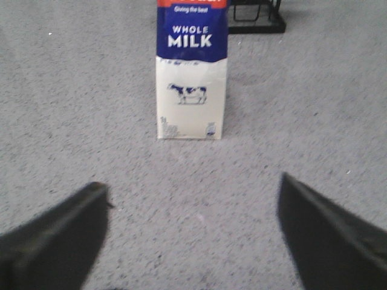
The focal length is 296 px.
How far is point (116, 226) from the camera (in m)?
0.267
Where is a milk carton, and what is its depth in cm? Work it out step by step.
Location: (191, 78)
Edges: (155, 68), (226, 70)
Span in pixels = √((226 − 155)² + (70 − 68)²) = 71 px
Physical span ≈ 6.6 cm
Distance from the camera = focal length × physical span ÷ span in pixels = 296 × 6.6 ÷ 71 = 27.5 cm
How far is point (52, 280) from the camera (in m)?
0.071
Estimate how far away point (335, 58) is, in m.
0.487
